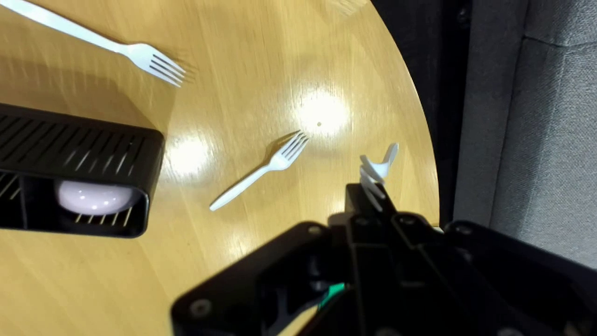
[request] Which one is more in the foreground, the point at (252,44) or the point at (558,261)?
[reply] The point at (558,261)
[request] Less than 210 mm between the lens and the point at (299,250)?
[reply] Yes
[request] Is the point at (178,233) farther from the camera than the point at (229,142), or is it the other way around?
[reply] The point at (178,233)
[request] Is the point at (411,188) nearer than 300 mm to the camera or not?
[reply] No
